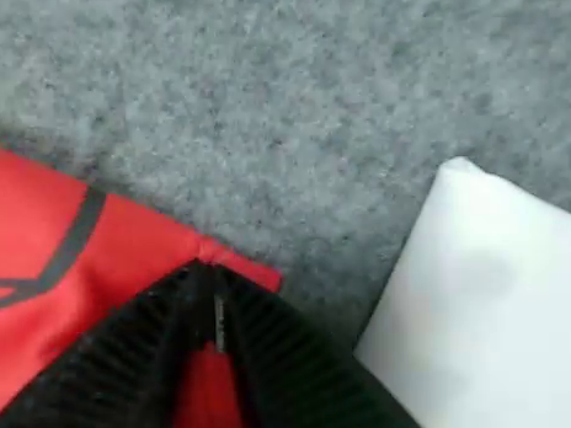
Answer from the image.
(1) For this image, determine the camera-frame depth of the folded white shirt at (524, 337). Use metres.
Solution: 0.111 metres
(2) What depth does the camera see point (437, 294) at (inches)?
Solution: 4.3 inches
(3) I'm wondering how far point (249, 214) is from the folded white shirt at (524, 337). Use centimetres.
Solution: 5.9 centimetres
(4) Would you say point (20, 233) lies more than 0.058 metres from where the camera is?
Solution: Yes
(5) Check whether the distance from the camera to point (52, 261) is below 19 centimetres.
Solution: Yes
